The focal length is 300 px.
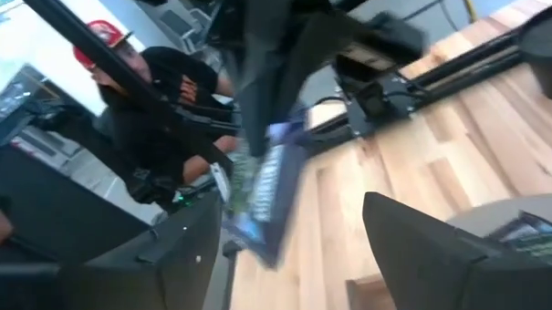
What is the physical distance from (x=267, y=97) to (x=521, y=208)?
0.39 metres

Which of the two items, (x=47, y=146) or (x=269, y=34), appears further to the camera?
(x=47, y=146)

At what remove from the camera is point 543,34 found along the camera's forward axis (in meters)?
0.41

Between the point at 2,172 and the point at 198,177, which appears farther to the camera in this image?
the point at 2,172

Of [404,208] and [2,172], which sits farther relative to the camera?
[2,172]

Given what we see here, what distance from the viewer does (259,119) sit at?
148mm

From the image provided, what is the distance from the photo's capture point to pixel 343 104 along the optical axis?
71.9 cm

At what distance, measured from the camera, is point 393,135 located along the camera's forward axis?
1.869ft

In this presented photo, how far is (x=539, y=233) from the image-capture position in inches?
11.39

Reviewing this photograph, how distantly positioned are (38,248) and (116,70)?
6.253 ft

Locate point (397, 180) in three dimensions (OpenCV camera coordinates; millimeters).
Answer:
(204, 44, 502)

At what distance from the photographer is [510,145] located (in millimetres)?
428

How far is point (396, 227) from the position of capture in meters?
0.09

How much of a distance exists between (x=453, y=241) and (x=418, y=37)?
151 mm

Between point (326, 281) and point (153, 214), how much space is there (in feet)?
8.69

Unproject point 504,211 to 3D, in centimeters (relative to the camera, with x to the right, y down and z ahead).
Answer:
(29.0, 7.1, 38.0)

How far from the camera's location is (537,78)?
42.7 centimetres

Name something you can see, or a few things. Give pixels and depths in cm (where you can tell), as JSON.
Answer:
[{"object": "red cap", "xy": [108, 31]}, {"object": "dark sachet", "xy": [269, 193], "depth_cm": 14.1}]
